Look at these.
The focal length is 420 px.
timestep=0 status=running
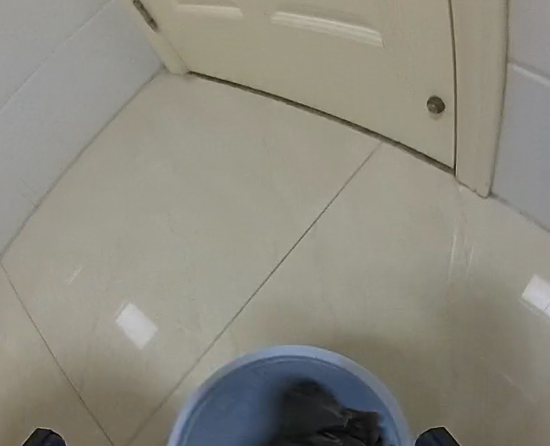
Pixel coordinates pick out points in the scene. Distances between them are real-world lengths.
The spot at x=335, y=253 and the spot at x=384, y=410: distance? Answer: 391 millimetres
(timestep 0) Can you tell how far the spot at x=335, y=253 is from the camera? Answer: 705 millimetres
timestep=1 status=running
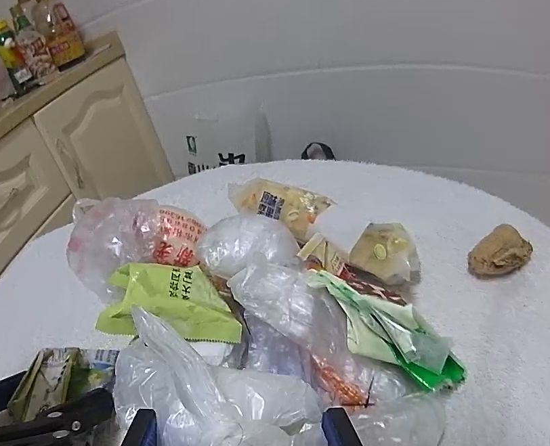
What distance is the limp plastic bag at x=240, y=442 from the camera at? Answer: 98 millimetres
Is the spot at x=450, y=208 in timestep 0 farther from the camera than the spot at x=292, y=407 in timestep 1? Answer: yes
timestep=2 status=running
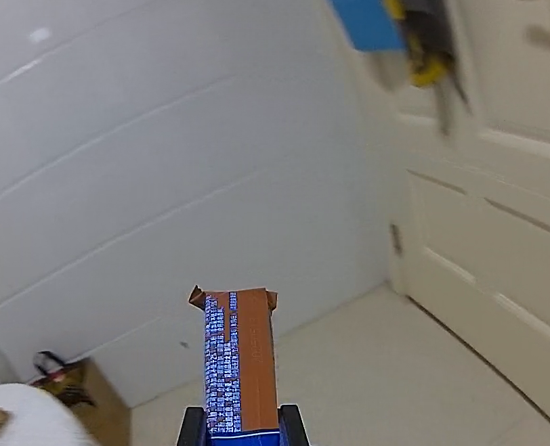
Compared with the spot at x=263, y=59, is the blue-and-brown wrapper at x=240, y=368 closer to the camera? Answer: yes
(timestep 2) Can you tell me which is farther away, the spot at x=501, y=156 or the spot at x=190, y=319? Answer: the spot at x=190, y=319
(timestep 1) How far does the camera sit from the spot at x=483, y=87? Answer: 885 millimetres
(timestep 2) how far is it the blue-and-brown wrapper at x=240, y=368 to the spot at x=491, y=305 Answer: 1009 millimetres
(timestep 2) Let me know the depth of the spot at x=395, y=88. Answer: 983 millimetres
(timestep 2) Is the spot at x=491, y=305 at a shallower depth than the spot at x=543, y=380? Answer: no
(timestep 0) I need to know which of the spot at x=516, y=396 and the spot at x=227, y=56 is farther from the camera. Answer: the spot at x=227, y=56
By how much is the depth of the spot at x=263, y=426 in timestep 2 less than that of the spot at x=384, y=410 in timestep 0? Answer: 229 millimetres
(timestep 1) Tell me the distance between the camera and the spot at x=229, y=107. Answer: 1109 millimetres
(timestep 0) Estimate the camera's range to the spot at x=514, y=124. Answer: 506 millimetres
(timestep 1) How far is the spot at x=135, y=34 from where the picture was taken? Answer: 1018 millimetres
